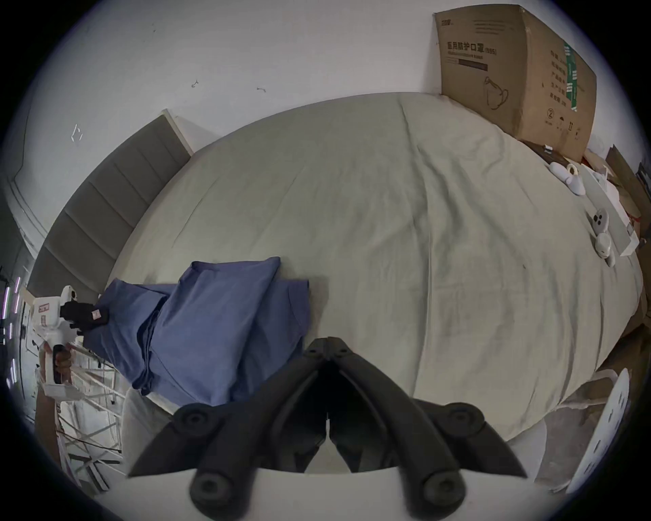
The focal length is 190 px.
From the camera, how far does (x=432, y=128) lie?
0.36m

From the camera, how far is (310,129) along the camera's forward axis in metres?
0.48

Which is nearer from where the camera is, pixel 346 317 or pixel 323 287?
pixel 346 317

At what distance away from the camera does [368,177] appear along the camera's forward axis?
28.6 cm

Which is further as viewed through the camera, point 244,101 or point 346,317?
point 244,101

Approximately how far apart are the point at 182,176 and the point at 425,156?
89.6 cm

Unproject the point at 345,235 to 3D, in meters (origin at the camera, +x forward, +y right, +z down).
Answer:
(0.231, 0.025, -0.030)

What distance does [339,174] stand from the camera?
30.7 centimetres

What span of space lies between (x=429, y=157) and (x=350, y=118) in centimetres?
32.9

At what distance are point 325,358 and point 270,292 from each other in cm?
12.9

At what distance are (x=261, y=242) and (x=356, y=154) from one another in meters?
0.25

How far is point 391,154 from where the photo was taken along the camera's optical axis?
12.34 inches

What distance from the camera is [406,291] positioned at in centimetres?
17.7

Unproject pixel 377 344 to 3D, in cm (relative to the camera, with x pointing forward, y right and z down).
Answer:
(15.7, 4.6, 7.5)

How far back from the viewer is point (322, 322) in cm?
18.2

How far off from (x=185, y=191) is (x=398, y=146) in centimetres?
62.6

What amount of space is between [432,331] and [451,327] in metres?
0.02

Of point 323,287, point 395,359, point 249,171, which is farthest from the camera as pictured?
point 249,171

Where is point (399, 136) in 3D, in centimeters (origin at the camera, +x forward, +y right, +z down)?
(35.0, 16.4, -27.5)

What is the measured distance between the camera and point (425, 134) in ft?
1.12

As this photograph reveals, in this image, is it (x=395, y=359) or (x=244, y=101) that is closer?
(x=395, y=359)

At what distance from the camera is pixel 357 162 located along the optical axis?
317 millimetres

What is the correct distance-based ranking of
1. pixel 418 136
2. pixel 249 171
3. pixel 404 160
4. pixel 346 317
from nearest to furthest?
pixel 346 317, pixel 404 160, pixel 418 136, pixel 249 171
